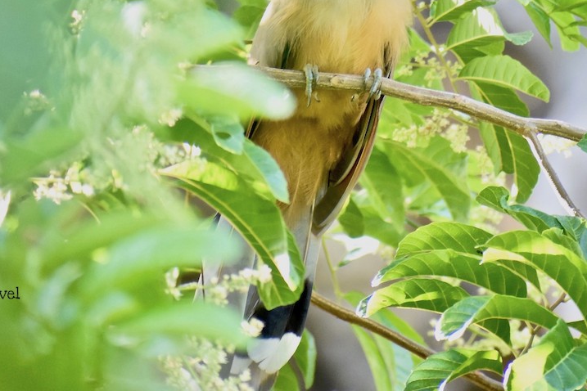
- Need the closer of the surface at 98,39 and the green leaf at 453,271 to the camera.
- The nearer one is the surface at 98,39.
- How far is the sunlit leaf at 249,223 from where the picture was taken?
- The depth is 80.4 centimeters.
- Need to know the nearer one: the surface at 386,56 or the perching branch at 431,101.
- It looks like the perching branch at 431,101 is nearer.
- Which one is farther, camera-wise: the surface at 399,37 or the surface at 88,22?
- My answer is the surface at 399,37.
